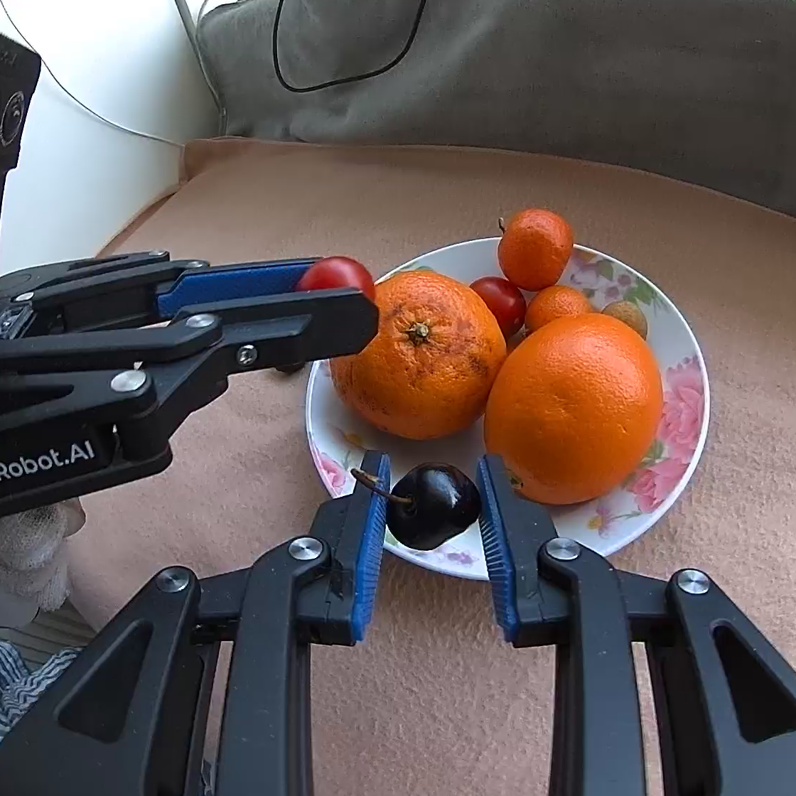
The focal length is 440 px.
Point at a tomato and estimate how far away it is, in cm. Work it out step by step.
Location: (333, 274)
Edges: (305, 271), (373, 280)
Apparent size = sqrt((373 - 305)^2 + (280 - 271)^2) = 69 px
Physical size: about 2.1 cm
Depth = focal length * physical size / apparent size = 440 * 2.1 / 69 = 13.4 cm
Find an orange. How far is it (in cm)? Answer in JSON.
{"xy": [420, 353], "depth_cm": 16.1}
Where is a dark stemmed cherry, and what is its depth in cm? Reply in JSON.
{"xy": [435, 509], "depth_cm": 10.3}
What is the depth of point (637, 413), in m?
0.132
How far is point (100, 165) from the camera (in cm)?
37.0
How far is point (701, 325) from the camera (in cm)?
21.0
